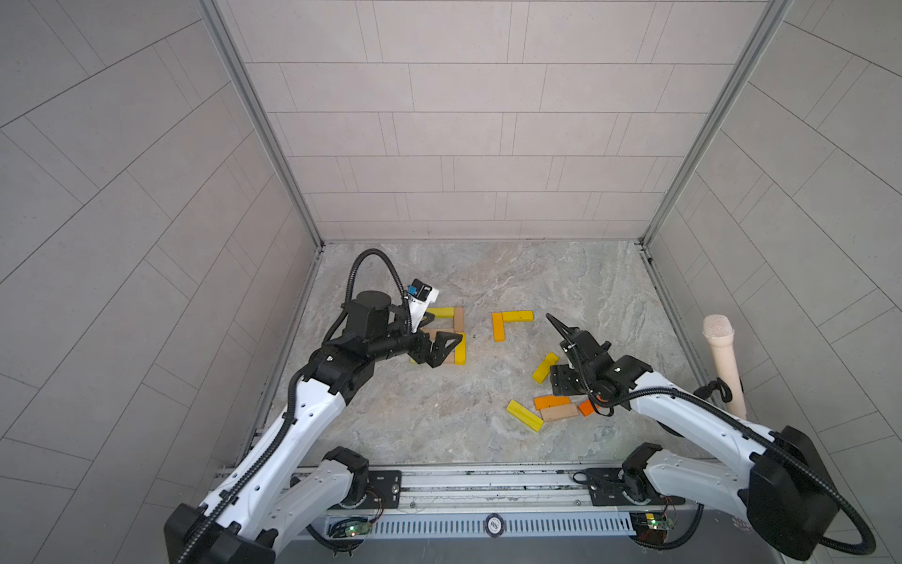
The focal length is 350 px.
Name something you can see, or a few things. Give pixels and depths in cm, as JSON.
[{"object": "yellow block tilted center", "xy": [536, 423], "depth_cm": 81.8}]
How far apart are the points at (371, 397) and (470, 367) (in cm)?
26.6
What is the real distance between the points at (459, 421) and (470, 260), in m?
0.52
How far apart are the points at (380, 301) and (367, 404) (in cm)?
43.2
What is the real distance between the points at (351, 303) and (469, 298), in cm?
56.5
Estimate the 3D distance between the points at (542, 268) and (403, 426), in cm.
64.5
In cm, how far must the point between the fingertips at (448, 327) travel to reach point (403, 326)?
11.7
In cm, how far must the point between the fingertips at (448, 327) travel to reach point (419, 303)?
12.2
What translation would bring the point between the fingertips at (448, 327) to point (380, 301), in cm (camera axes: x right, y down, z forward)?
-10.1, -6.9, -16.0
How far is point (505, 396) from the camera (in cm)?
87.9
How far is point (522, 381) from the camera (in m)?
0.91
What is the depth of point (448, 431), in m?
0.83
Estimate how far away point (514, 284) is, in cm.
111.6
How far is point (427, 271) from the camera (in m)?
1.14
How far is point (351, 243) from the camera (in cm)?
123.8
